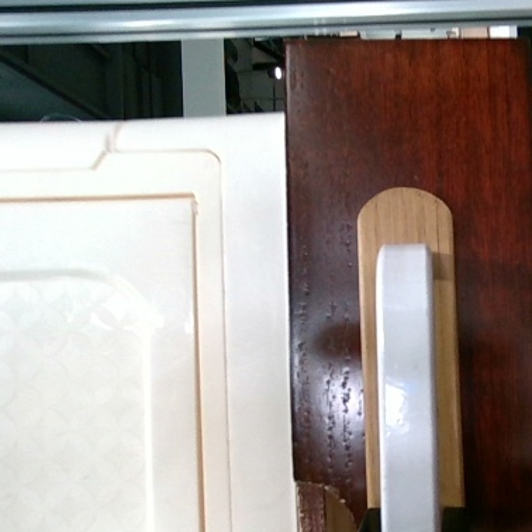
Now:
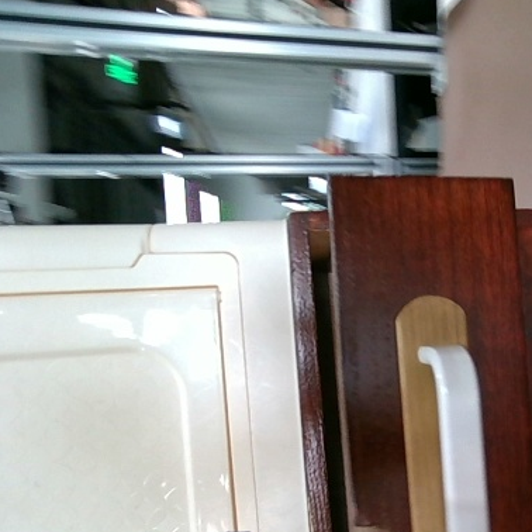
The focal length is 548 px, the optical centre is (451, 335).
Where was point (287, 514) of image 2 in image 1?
[270, 508]
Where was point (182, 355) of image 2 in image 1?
[148, 283]
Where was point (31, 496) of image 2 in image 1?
out of view
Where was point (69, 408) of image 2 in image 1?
[16, 344]
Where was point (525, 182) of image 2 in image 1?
out of view
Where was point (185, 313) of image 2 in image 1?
[153, 228]
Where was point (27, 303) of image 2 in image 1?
out of view
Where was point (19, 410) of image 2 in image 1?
out of view
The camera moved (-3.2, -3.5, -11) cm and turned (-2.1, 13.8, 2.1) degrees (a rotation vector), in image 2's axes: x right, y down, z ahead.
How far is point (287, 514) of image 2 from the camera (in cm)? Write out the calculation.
Match in image 1: (270, 508)
Lens distortion: small
Without the rotation = (270, 508) rotated by (2.1, -13.8, -2.1) degrees = (118, 515)
Shift in x = 118 - 287 = -169 px
Pixels from centre = 118 - 451 = -333 px
Depth = (focal length × move right - pixels from centre × move ahead) / shift = (548 × (-3.2) - (-333) × (-11)) / (-169) = (-1753.6 - 3663) / (-169) = -5416.6 / (-169) = 32.1 cm
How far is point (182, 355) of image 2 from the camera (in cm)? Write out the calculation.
Match in image 1: (148, 283)
Lens distortion: small
Without the rotation = (148, 283) rotated by (2.1, -13.8, -2.1) degrees = (-60, 267)
Shift in x = -60 - 182 = -242 px
Pixels from centre = -60 - 451 = -511 px
Depth = (focal length × move right - pixels from centre × move ahead) / shift = (548 × (-3.2) - (-511) × (-11)) / (-242) = (-1753.6 - 5621) / (-242) = -7374.6 / (-242) = 30.5 cm
